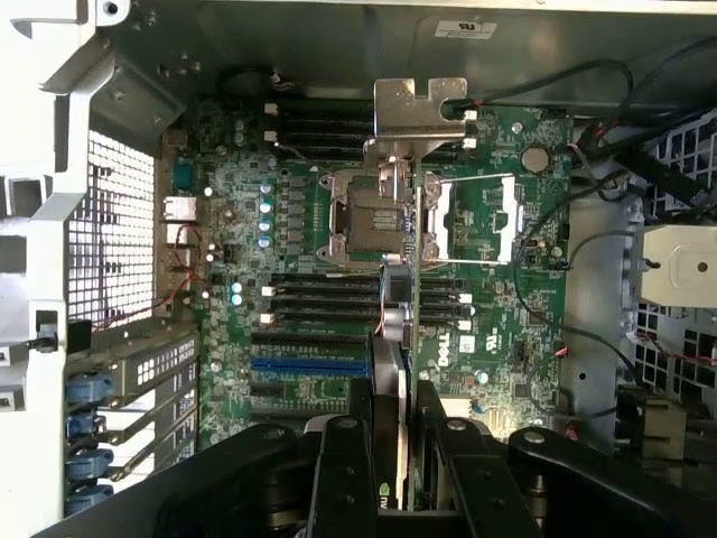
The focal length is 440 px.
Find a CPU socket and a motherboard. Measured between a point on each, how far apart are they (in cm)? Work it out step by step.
CPU socket: pixel (366, 226), depth ≈ 33.9 cm
Motherboard: pixel (299, 230), depth ≈ 34.0 cm
Offset across the image ≈ 5.2 cm
Depth offset = 34.0 - 33.9 = 0.1 cm
Straight-line distance = √(offset across the image² + depth offset²) = √(5.2² + 0.1²) = 5.2 cm
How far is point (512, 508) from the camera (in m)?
0.072
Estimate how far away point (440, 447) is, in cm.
9.8
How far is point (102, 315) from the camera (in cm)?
24.6
